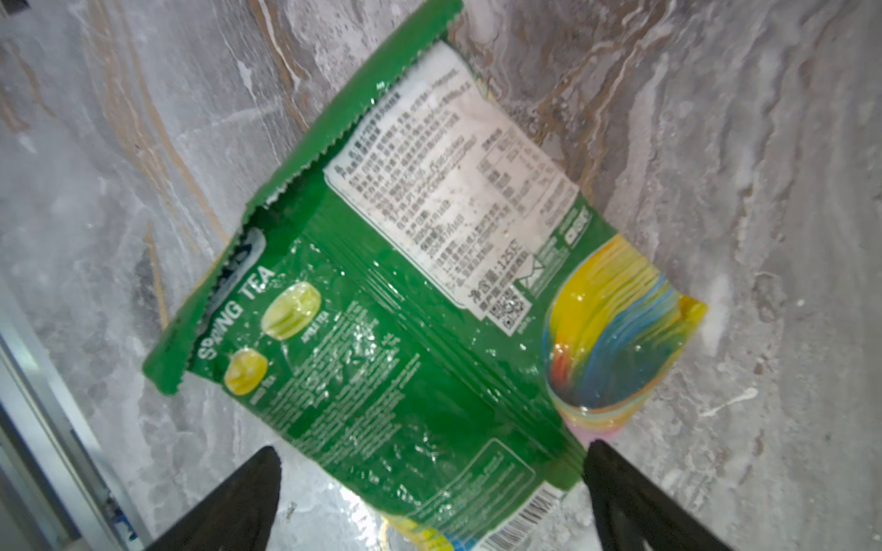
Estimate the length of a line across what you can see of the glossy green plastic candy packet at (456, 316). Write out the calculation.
True size ≈ 13.0 cm
Opposite edges: (278, 169), (601, 436)
Size in the image = √((601 − 278)² + (436 − 169)²) = 419 px
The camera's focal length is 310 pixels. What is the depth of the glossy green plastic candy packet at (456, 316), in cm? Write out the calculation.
Distance from the camera = focal length × true size / size in the image = 310 × 13.0 / 419 = 9.6 cm
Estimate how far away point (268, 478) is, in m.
0.087
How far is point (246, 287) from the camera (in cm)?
8.9
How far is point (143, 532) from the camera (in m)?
0.116
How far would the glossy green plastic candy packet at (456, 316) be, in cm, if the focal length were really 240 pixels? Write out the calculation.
Distance from the camera = focal length × true size / size in the image = 240 × 13.0 / 419 = 7.4 cm
